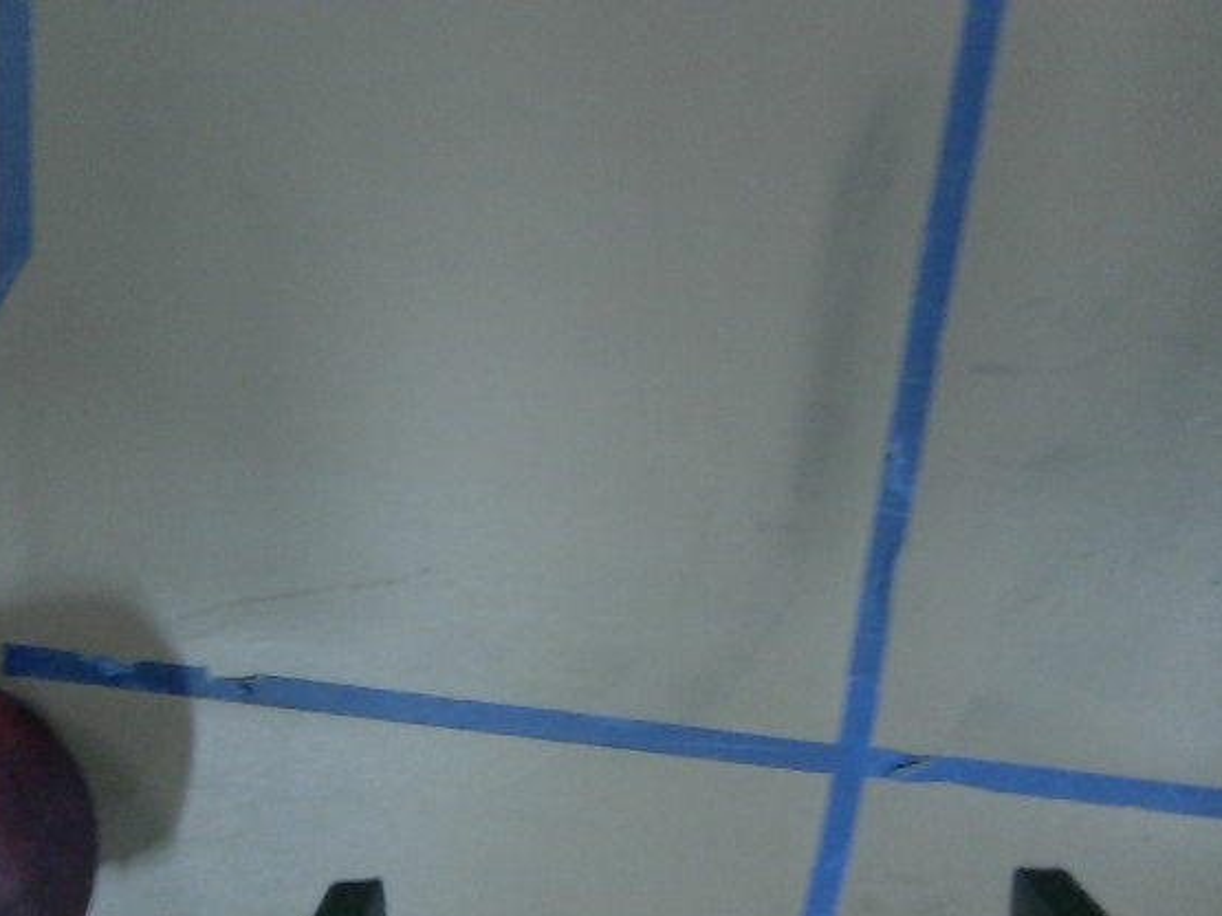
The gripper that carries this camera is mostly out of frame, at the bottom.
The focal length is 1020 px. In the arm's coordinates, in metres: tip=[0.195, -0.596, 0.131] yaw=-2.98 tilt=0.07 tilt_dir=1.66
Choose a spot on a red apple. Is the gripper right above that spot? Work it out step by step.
Red apple: pixel (3, 831)
Going straight down, the gripper lands at: (661, 644)
Offset right in the picture ≈ -0.170 m
Offset up in the picture ≈ -0.033 m
Picture right, in the arm's axes = (cos(yaw), sin(yaw)) = (cos(-2.98), sin(-2.98)) = (-0.987, -0.161)
Picture up, in the arm's axes = (-sin(yaw), cos(yaw)) = (0.161, -0.987)
Move = offset right · picture right + offset up · picture up = -0.170 · (-0.987, -0.161) + (-0.033) · (0.161, -0.987) = (0.162, 0.060) m
Goal = tip + move = (0.195, -0.596) + (0.162, 0.060) = (0.357, -0.536) m
Length of the move = √(0.162² + 0.060²) = 0.173 m
Lined up (within 0.02 m)? 0.173 ≥ 0.02, so no
